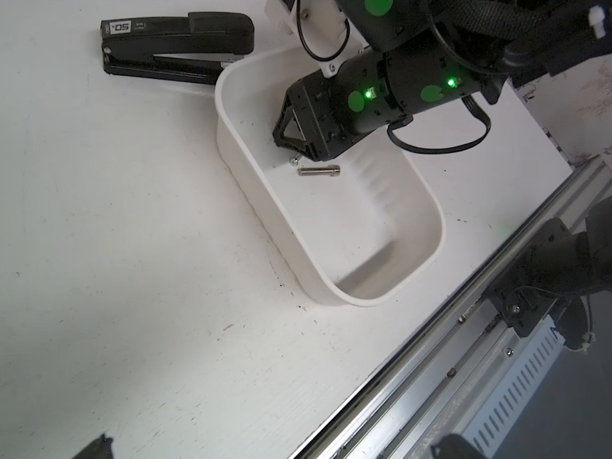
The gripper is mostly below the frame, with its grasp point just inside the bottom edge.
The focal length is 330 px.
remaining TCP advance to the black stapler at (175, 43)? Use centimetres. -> 31.7 centimetres
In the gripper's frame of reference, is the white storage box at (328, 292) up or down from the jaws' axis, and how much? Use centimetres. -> 6.3 centimetres down
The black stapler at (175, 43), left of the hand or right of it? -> left
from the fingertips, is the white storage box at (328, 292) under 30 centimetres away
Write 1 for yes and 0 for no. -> 1
